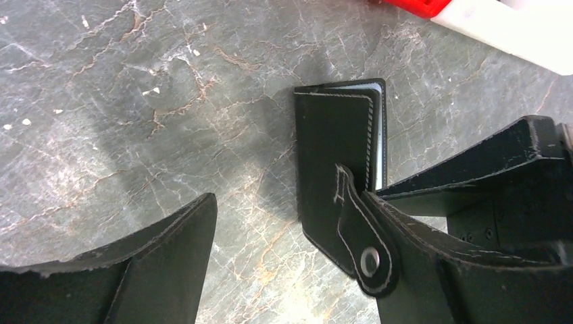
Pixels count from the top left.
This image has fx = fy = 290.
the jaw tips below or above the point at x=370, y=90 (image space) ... below
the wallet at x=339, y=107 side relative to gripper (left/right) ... right
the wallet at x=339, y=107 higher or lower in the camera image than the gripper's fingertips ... higher
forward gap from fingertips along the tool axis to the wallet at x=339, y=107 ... 5cm
